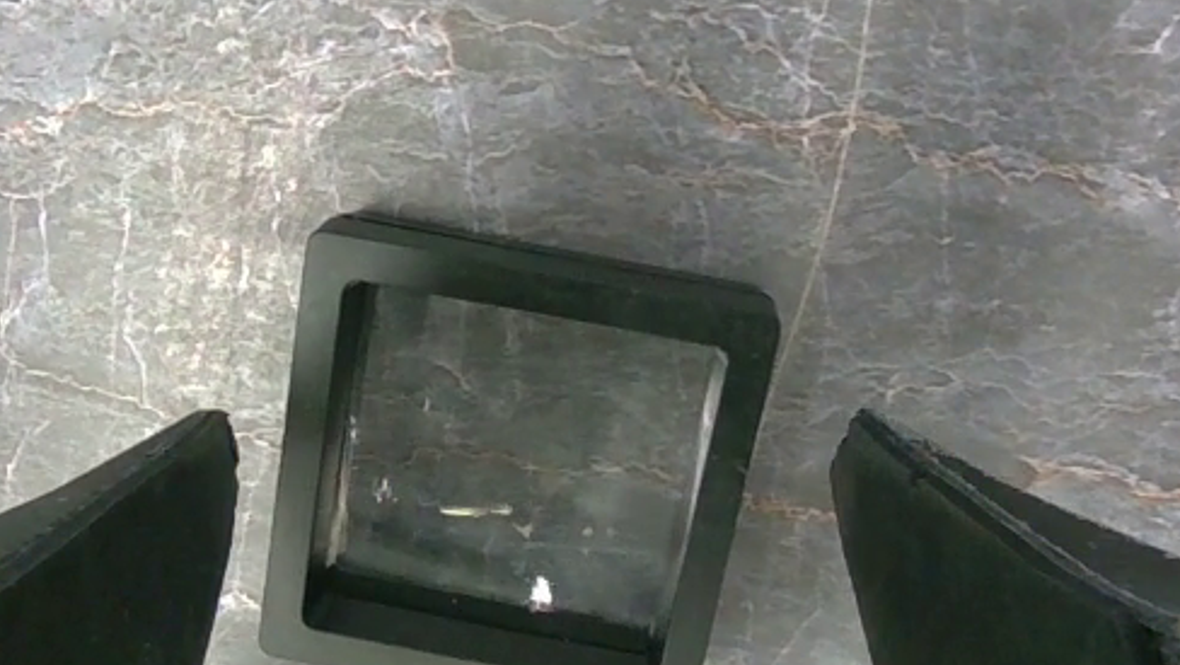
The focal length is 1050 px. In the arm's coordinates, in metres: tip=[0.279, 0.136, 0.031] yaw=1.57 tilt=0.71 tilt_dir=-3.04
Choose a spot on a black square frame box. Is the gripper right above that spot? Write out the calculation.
Black square frame box: at (525, 467)
Going straight down, the gripper lands at: (547, 388)
Gap right in the image ≈ -0.004 m
Gap up in the image ≈ -0.014 m
Image right, in the arm's axes = (cos(yaw), sin(yaw)) = (cos(1.57), sin(1.57)) = (0.001, 1.000)
Image up, in the arm's axes = (-sin(yaw), cos(yaw)) = (-1.000, 0.001)
Move = gap right × image right + gap up × image up = -0.004 × (0.001, 1.000) + (-0.014) × (-1.000, 0.001) = (0.014, -0.004) m
Target = tip + move = (0.279, 0.136) + (0.014, -0.004) = (0.293, 0.132) m
Distance to move = √(0.014² + (-0.004)²) = 0.015 m
Lined up (within 0.02 m)? 0.015 < 0.02, so yes
